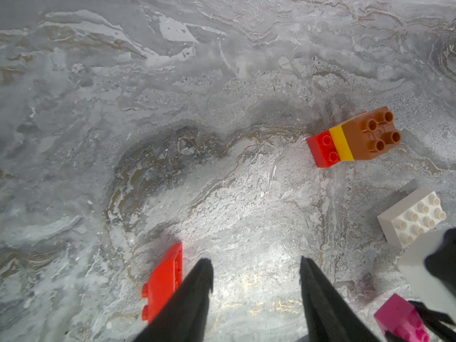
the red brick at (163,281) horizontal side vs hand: left
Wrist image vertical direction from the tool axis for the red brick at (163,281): down
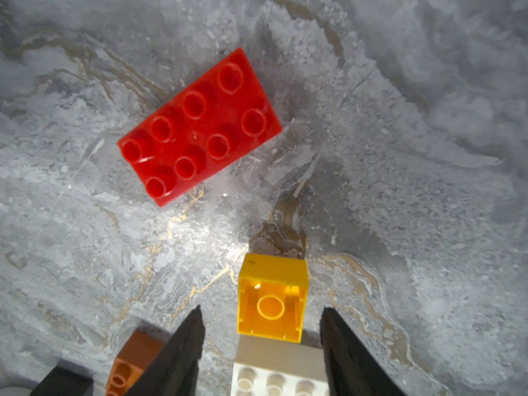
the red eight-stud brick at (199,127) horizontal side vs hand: left
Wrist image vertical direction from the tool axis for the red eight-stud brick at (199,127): up
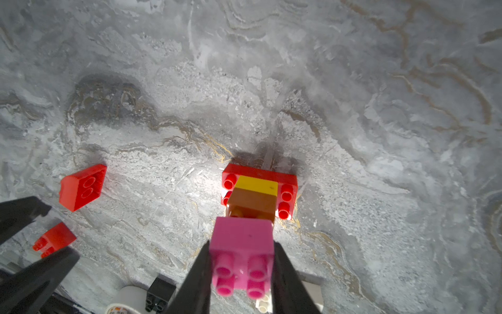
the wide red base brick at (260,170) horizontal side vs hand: right
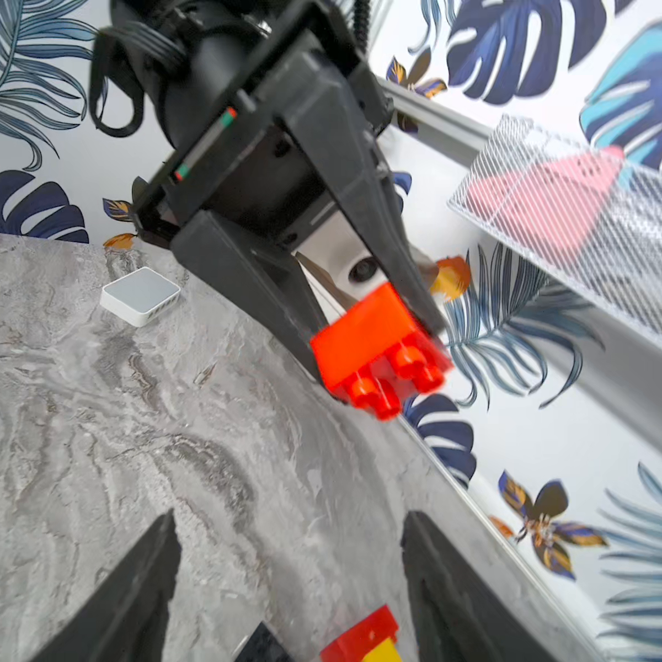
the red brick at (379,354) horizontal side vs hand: right
